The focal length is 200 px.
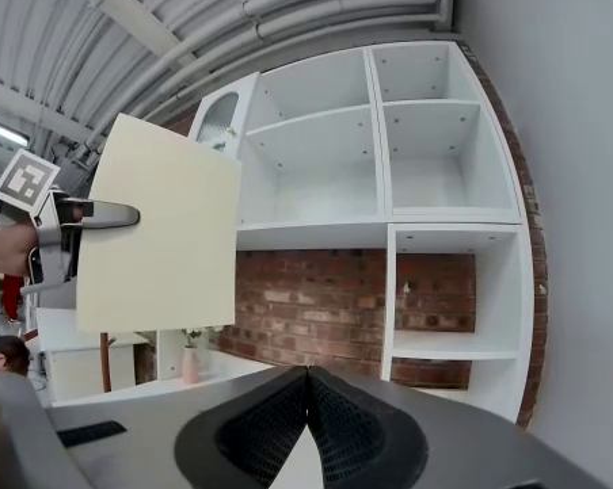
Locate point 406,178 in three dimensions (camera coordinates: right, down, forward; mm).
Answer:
(332, -228, 644)

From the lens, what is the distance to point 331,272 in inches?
28.71

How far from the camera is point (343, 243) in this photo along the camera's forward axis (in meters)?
0.601

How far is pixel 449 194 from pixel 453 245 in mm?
231

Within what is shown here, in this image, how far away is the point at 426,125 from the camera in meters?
0.494

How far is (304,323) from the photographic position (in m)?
0.721

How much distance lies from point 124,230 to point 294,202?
1.958 ft

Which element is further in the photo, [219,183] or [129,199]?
[219,183]

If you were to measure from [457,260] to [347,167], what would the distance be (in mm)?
498

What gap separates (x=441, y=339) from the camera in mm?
417

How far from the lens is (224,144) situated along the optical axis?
617 mm

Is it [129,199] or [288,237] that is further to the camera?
[288,237]

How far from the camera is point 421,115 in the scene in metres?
0.466

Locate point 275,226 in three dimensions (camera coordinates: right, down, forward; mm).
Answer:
(-73, -43, 491)

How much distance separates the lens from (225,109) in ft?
2.239

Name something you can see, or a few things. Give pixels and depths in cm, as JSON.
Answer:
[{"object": "small vase", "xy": [189, 360], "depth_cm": 58.3}, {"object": "board", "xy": [157, 225], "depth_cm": 26.4}]

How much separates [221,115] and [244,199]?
0.374 metres

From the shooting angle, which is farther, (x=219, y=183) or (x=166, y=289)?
(x=219, y=183)
